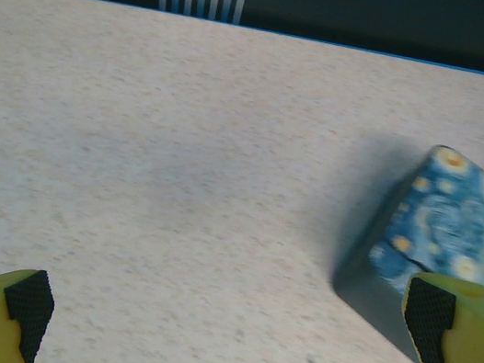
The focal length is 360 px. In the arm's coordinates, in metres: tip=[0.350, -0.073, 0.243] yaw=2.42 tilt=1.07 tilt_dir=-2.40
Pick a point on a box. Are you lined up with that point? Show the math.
Box: pixel (452, 220)
Spot straight below the gripper: (169, 361)
Offset right in the image ≈ 0.231 m
Offset up in the image ≈ 0.107 m
Image right, in the arm's axes = (cos(yaw), sin(yaw)) = (cos(2.42), sin(2.42)) = (-0.751, 0.661)
Image up, in the arm's axes = (-sin(yaw), cos(yaw)) = (-0.661, -0.751)
Move = offset right × image right + offset up × image up = 0.231 × (-0.751, 0.661) + 0.107 × (-0.661, -0.751) = (-0.244, 0.072) m
Target = tip + move = (0.350, -0.073) + (-0.244, 0.072) = (0.106, -0.001) m
Distance to move = √((-0.244)² + 0.072²) = 0.254 m
Lined up (within 0.02 m)? 0.254 ≥ 0.02, so no
